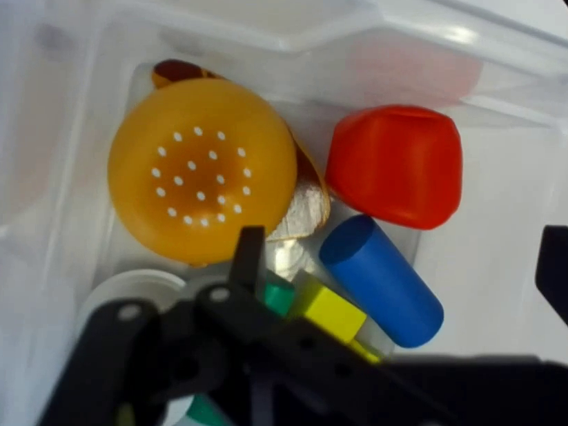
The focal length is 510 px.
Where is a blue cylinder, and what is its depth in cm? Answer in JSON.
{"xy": [380, 282], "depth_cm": 21.8}
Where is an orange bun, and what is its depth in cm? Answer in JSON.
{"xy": [197, 171], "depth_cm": 17.8}
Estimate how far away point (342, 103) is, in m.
0.220
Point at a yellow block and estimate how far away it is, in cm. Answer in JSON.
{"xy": [332, 314], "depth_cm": 22.3}
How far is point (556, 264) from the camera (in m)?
0.147
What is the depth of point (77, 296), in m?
0.208
